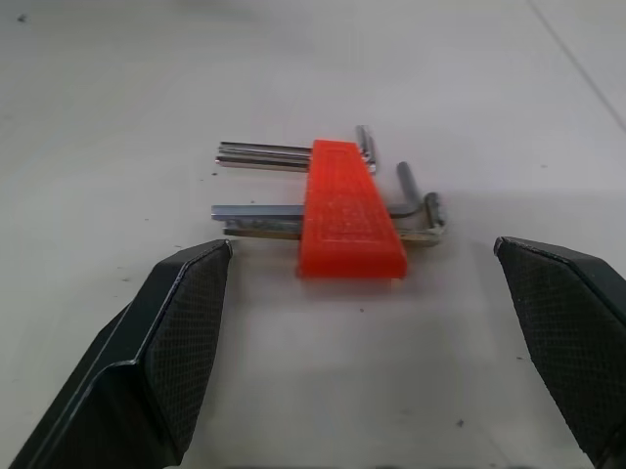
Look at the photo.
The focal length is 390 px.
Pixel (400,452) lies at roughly 8.0 cm from the camera.
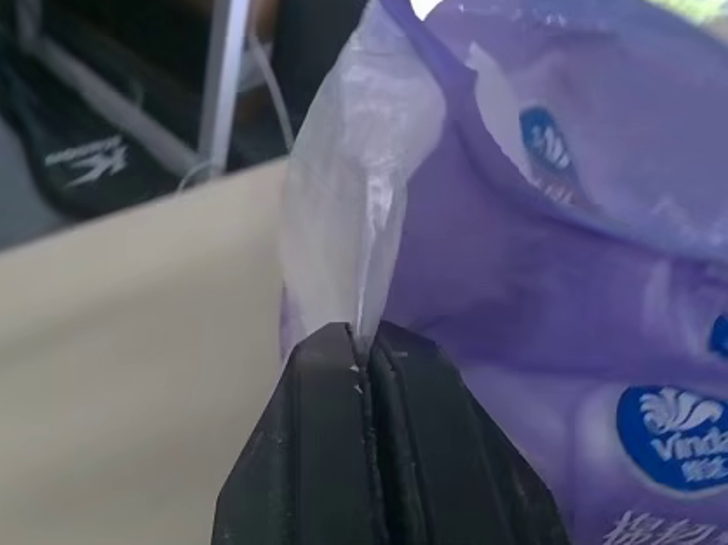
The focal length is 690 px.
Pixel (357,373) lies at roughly 7.8 cm from the camera.
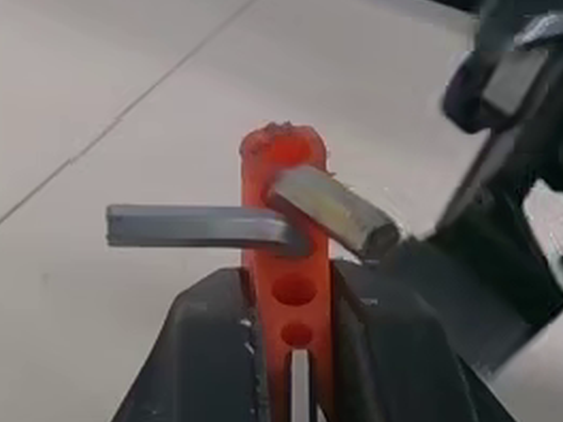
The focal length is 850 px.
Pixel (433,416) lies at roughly 6.8 cm from the camera.
